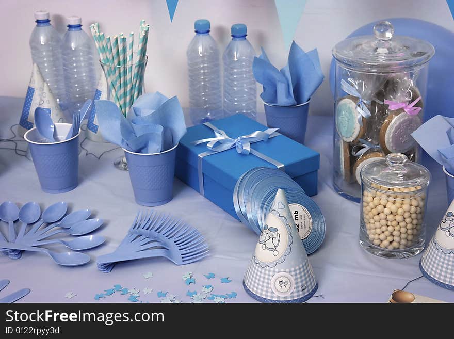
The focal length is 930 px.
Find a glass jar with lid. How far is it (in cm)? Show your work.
Pixel: (377, 100)
Edge pixels: (351, 199), (391, 24)
Apparent size = √((391 − 351)² + (199 − 24)²) = 180 px
Actual size ≈ 28.5 cm
Depth = focal length × actual size / apparent size = 930 × 28.5 / 180 = 147.2 cm
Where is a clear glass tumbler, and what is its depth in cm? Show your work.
Pixel: (124, 90)
Edge pixels: (120, 169), (126, 64)
Apparent size = √((126 − 120)² + (169 − 64)²) = 105 px
Actual size ≈ 18.2 cm
Depth = focal length × actual size / apparent size = 930 × 18.2 / 105 = 161.2 cm
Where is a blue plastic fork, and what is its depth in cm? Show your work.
Pixel: (157, 242)
Edge pixels: (97, 257), (203, 237)
Apparent size = √((203 − 97)² + (257 − 237)²) = 108 px
Actual size ≈ 16.3 cm
Depth = focal length × actual size / apparent size = 930 × 16.3 / 108 = 140.4 cm
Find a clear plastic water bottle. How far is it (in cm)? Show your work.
Pixel: (204, 75)
Edge pixels: (201, 19), (206, 120)
Apparent size = √((206 − 201)² + (120 − 19)²) = 101 px
Actual size ≈ 20.5 cm
Depth = focal length × actual size / apparent size = 930 × 20.5 / 101 = 188.8 cm
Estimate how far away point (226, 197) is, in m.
1.507
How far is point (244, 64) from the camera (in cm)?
183.9
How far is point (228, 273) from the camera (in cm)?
135.2
